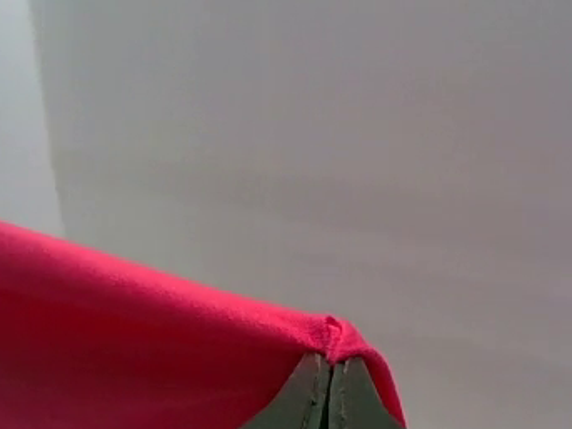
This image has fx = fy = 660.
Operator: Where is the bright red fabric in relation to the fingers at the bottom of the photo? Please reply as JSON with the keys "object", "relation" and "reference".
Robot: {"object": "red fabric", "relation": "between", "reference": "gripper fingers"}
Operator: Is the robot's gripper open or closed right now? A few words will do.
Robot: Closed, pinching the fabric
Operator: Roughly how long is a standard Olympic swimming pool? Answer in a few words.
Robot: 50 metres long
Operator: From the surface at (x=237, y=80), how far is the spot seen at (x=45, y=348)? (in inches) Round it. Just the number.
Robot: 26
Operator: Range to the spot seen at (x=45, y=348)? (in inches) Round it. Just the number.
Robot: 7
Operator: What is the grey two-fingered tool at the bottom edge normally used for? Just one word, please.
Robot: gripping
